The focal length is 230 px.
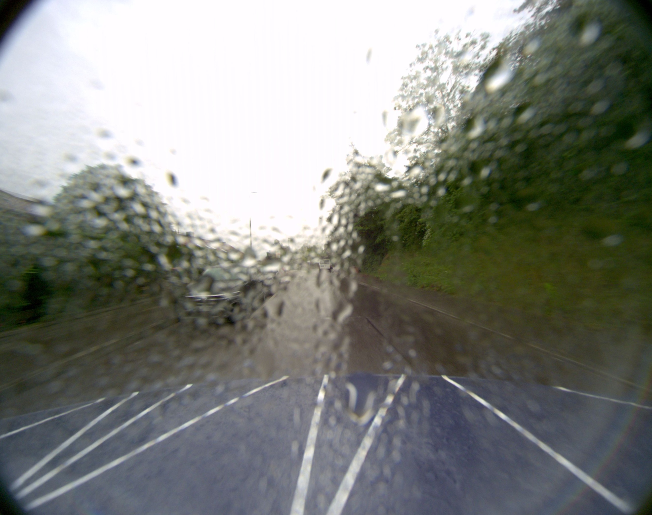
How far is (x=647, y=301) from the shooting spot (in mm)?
3602

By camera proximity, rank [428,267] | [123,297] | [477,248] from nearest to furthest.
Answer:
[123,297] → [477,248] → [428,267]

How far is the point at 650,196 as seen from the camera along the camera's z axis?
398 centimetres

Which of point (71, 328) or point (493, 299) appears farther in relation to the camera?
point (493, 299)

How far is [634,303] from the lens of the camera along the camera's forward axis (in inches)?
149

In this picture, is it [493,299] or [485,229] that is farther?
[485,229]

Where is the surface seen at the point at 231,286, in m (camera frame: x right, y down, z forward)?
(-2.68, 0.74, 6.41)

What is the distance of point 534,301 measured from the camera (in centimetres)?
526

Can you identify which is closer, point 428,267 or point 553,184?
point 553,184

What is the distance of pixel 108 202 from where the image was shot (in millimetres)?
6418

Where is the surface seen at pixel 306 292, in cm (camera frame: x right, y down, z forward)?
(-114, 175, 1247)

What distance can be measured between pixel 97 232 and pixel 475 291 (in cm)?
1103

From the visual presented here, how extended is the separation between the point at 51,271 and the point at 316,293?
897 centimetres

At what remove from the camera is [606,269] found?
165 inches

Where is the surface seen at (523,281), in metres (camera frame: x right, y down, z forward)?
(4.93, 0.54, 5.75)

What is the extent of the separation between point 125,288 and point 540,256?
37.3ft

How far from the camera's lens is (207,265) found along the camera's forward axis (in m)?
11.1

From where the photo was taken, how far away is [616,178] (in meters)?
4.12

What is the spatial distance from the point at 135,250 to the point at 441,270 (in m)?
10.7

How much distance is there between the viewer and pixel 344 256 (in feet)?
110

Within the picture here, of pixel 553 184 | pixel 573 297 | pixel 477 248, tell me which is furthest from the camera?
pixel 477 248

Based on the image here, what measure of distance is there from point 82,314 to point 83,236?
6.83ft

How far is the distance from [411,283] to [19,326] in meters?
12.1
